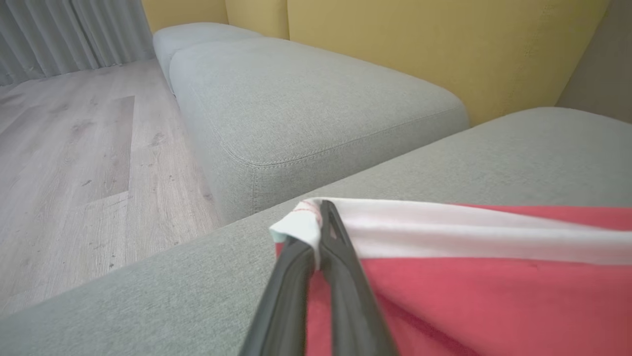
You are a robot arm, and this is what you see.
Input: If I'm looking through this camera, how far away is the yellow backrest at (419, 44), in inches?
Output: 25.4 inches
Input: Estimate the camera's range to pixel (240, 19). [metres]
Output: 1.745 metres
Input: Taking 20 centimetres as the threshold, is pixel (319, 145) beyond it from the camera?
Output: yep
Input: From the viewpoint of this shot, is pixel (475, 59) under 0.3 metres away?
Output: nope
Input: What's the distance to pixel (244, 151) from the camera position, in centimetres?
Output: 38.4 centimetres
